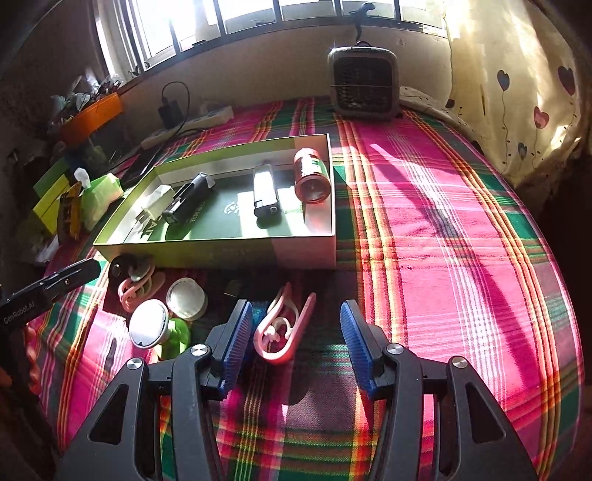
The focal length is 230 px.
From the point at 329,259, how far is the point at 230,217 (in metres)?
0.109

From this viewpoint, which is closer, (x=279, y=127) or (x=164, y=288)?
(x=164, y=288)

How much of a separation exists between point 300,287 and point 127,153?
704 millimetres

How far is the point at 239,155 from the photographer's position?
0.799 ft

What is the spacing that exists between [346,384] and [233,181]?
22.7 centimetres

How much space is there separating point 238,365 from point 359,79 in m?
0.393

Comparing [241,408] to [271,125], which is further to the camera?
[271,125]

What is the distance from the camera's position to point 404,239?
0.525 feet

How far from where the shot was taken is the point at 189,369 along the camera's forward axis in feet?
0.215

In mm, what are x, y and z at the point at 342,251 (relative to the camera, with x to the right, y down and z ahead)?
(35, 2, 163)

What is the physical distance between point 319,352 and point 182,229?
0.170m

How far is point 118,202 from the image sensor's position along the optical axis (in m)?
0.295

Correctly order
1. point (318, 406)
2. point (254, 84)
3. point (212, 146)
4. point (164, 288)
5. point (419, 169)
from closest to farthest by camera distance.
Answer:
point (318, 406)
point (164, 288)
point (419, 169)
point (212, 146)
point (254, 84)

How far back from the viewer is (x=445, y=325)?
0.113 meters

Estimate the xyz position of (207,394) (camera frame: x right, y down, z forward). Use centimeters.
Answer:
(-3.1, 5.2, 6.5)

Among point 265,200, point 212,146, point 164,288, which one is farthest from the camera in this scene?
point 212,146

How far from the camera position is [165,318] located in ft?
0.371

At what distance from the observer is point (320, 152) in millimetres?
227

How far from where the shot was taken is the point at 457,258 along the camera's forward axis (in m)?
0.140

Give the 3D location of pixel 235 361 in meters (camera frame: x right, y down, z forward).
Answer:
(-0.024, 0.046, 0.083)

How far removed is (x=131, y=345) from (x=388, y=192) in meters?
0.262

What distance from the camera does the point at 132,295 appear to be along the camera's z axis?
14.9 centimetres

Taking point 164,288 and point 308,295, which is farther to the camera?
point 164,288
